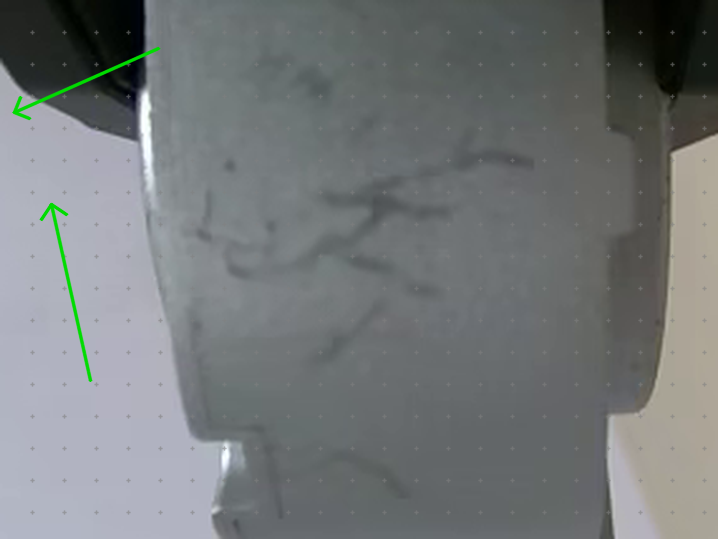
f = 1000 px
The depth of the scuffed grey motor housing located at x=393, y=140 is 0.067 metres.
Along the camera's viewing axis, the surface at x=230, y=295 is 0.073 metres out.
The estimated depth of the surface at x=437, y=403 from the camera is 0.076 metres.
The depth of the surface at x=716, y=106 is 0.079 metres.
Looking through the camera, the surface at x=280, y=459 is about 0.080 metres away.
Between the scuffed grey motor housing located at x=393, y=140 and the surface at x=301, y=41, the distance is 0.009 metres.
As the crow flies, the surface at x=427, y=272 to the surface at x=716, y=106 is 0.030 metres.
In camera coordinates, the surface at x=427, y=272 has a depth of 0.070 metres.
